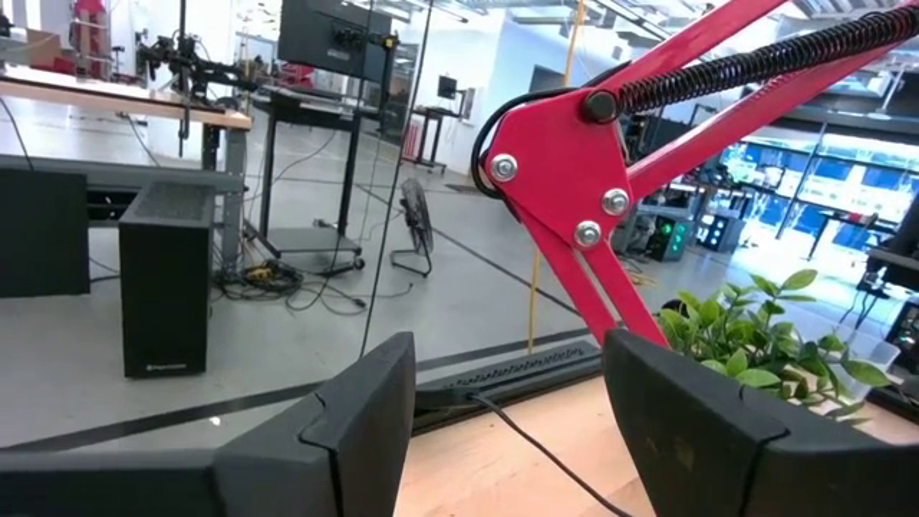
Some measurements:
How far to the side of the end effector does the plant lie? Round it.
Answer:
0.21 m right
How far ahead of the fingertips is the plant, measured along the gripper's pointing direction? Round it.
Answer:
around 0.25 m
